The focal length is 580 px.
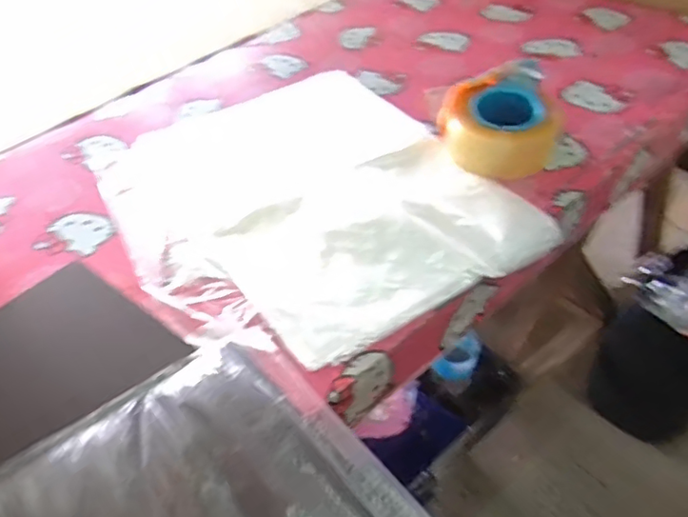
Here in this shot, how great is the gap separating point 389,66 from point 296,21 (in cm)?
21.8

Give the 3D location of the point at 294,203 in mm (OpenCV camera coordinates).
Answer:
(-57, -60, 644)

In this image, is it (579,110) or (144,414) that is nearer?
(144,414)

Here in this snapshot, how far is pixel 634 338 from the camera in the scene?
1.35 metres

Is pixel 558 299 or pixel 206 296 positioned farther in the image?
pixel 558 299

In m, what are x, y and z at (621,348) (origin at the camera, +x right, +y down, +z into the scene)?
(0.614, 0.206, 1.375)

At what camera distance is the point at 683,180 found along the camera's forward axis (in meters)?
2.22

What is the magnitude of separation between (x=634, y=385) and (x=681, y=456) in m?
0.18

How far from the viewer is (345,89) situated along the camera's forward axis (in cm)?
83.9

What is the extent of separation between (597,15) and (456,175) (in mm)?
528

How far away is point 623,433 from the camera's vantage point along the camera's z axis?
4.603ft

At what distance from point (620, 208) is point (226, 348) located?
1.18m

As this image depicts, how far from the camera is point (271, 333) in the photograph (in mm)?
527

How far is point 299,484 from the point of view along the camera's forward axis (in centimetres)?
40.2

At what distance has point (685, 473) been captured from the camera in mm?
1349

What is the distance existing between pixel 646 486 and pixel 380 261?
3.638ft

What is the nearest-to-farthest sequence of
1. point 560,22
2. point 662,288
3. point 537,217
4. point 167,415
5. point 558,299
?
point 167,415 < point 537,217 < point 560,22 < point 662,288 < point 558,299

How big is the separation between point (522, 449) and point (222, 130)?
1097mm

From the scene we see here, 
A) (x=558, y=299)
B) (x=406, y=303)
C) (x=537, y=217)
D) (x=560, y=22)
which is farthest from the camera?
(x=558, y=299)

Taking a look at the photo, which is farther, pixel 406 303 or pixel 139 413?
pixel 406 303

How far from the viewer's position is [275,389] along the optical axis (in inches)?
18.25

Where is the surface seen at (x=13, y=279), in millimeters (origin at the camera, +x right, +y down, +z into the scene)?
(-349, 22, 581)

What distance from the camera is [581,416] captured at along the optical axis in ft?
4.71
